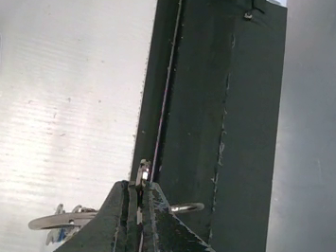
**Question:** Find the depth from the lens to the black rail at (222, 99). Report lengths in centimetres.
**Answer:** Approx. 44.3 cm

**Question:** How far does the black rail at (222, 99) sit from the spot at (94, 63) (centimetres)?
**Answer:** Approx. 14.0 cm

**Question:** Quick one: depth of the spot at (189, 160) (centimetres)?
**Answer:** Approx. 41.4 cm

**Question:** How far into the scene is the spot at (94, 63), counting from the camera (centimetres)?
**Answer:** Approx. 39.9 cm

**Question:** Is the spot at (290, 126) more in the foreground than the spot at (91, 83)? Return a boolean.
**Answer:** False

